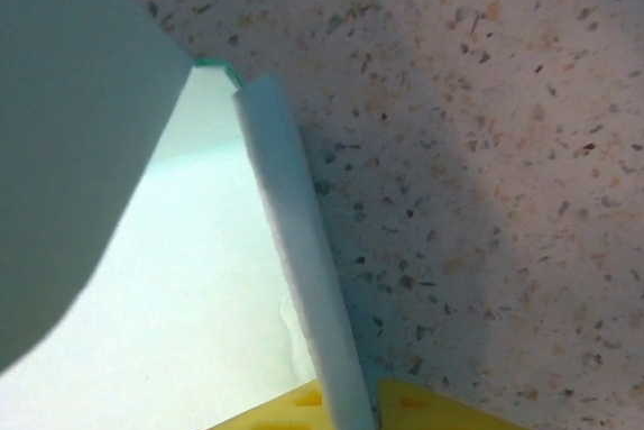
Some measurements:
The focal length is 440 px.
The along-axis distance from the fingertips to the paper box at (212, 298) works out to 18 millimeters.
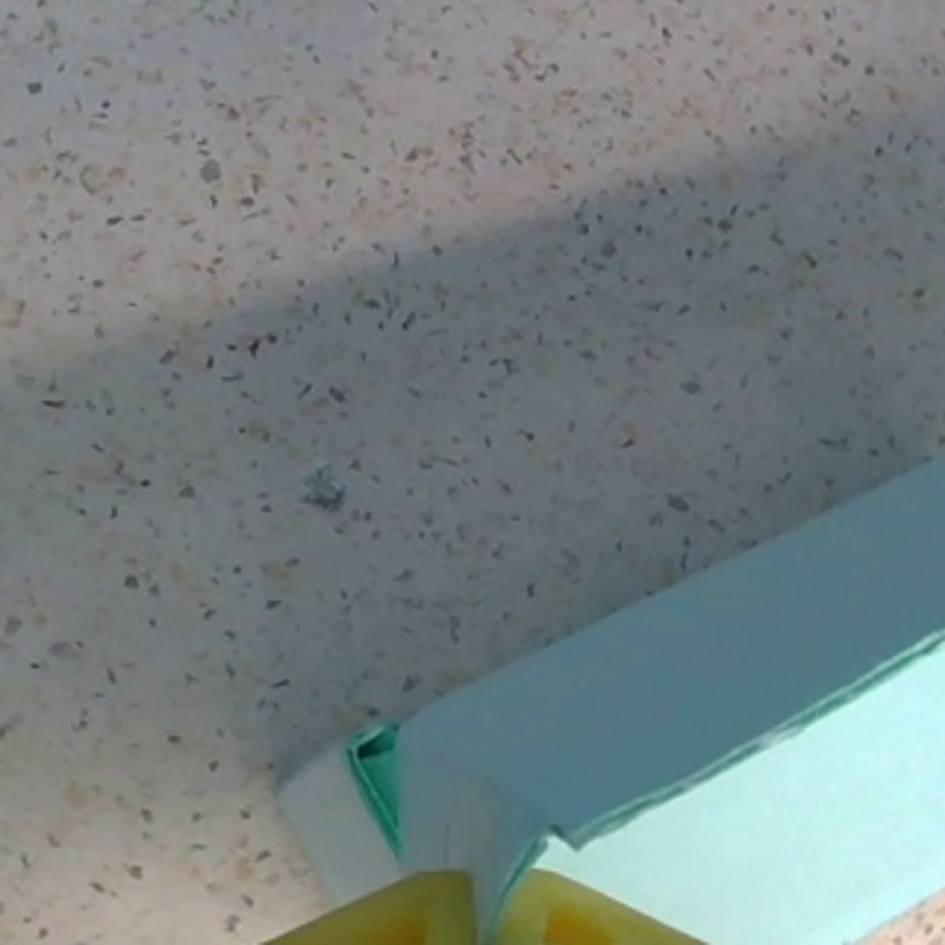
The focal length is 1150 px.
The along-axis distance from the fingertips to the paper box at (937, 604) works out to 31 millimeters.
